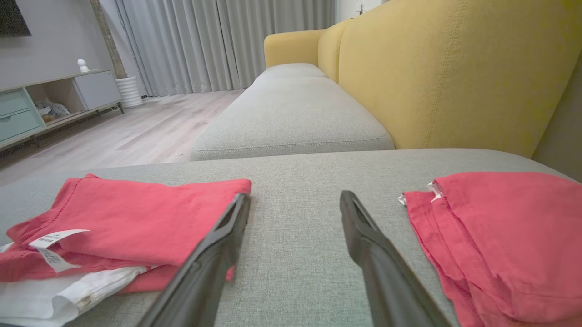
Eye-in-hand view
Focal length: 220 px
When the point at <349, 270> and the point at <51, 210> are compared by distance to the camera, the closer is the point at <349, 270>.
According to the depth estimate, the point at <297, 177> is 317 mm from the camera.
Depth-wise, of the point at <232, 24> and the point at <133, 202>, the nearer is the point at <133, 202>.
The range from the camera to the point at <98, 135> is 1927 mm.
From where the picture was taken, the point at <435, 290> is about 166 mm away.
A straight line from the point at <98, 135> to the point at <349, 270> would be 2513 mm long.
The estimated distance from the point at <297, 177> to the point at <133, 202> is 194 mm.
